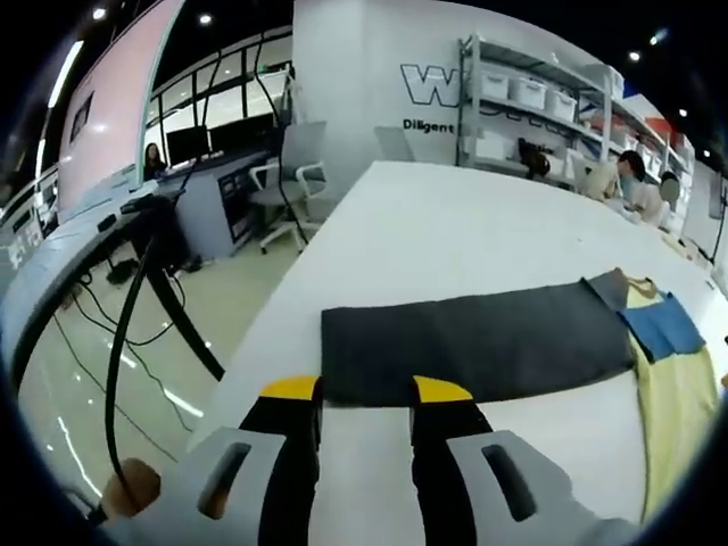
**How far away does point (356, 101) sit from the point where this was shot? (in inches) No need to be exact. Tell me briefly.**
From the lens, point (356, 101) is about 75 inches away.

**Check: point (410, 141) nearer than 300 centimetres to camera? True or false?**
true

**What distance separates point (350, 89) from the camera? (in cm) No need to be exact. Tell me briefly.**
In this image, the depth of point (350, 89) is roughly 182 centimetres.

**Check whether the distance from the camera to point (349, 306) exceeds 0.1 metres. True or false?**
true

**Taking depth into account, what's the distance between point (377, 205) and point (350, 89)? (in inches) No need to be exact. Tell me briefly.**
As the crow flies, point (377, 205) to point (350, 89) is 85 inches.

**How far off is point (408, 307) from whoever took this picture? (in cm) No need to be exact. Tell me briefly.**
Relative to the camera, point (408, 307) sits at a depth of 21 centimetres.

